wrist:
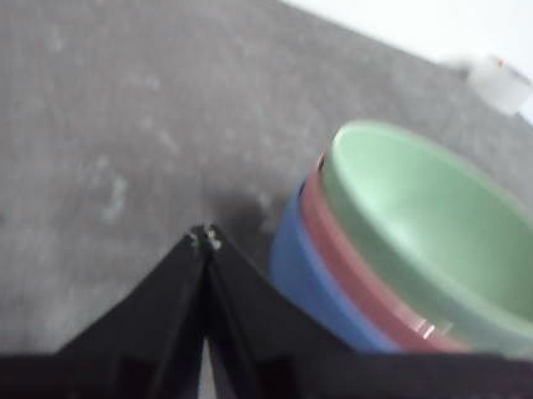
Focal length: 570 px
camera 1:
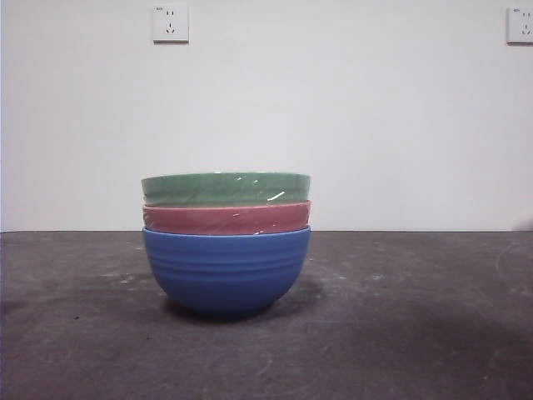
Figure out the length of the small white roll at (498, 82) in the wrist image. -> About 12cm.
